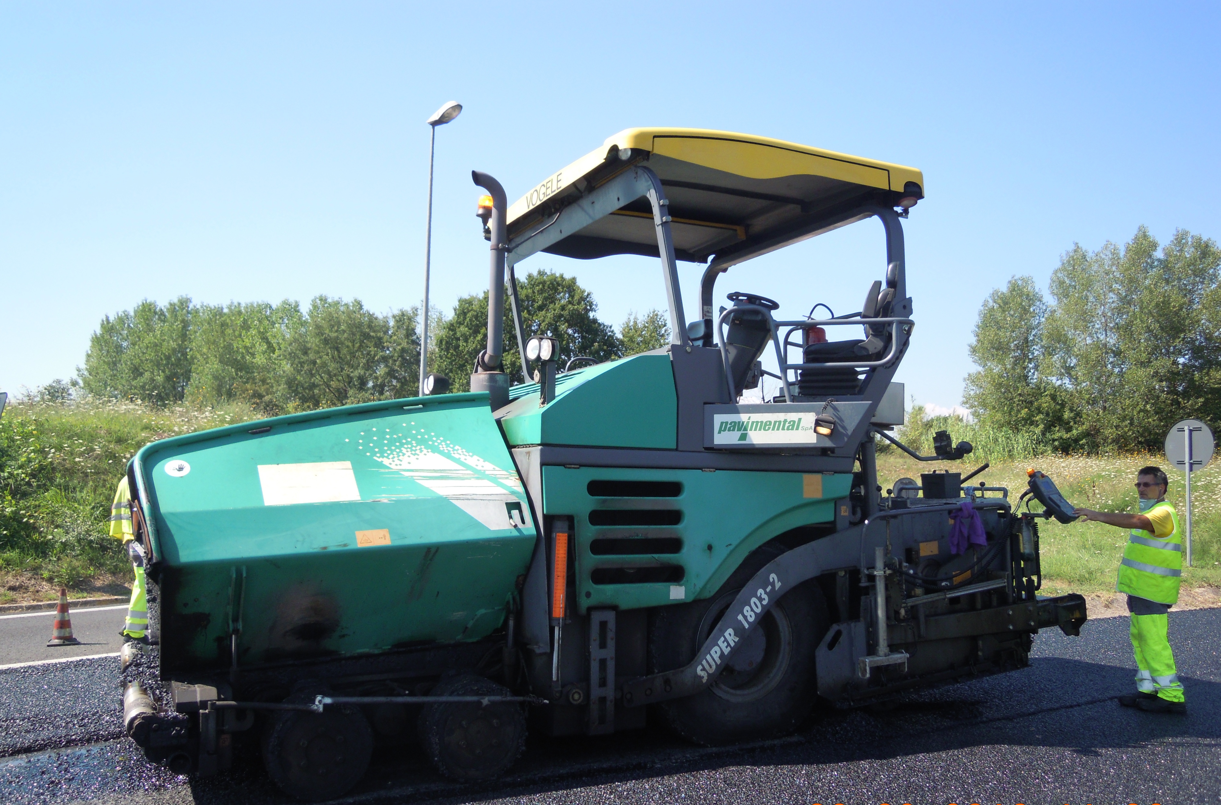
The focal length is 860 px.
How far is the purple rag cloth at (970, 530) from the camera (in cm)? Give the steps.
Edges: (962, 502), (961, 554)
True size: about 30.9 cm
Size in pixels = sqrt((962 - 961)^2 + (554 - 502)^2) = 52 px
Depth = focal length * true size / size in pixels = 860 * 30.9 / 52 = 511.0 cm
